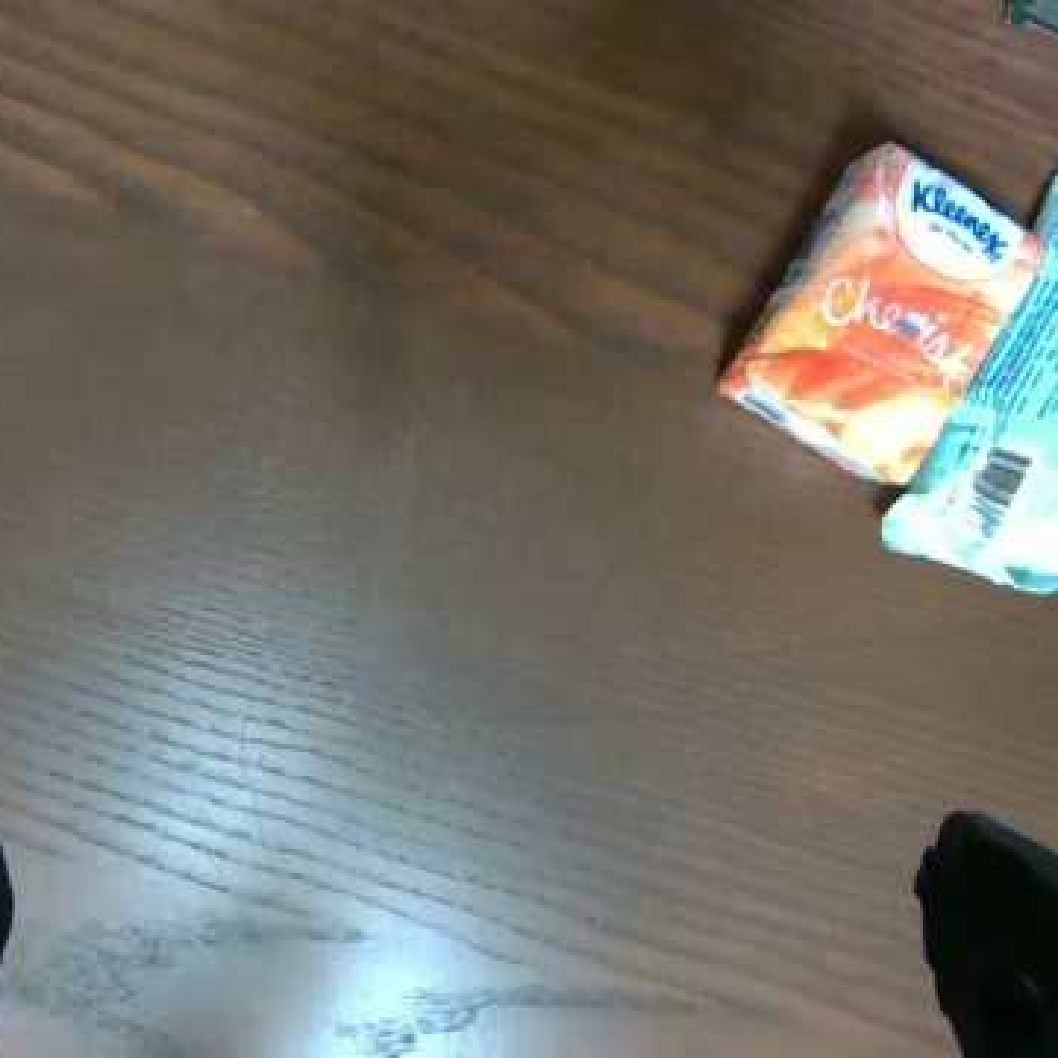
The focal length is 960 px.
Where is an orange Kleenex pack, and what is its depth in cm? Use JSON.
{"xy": [909, 277], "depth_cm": 24.0}
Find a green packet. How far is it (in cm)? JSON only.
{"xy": [1053, 501], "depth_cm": 24.8}
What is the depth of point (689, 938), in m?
0.287
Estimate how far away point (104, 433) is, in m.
0.259
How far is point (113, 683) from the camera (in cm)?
26.6
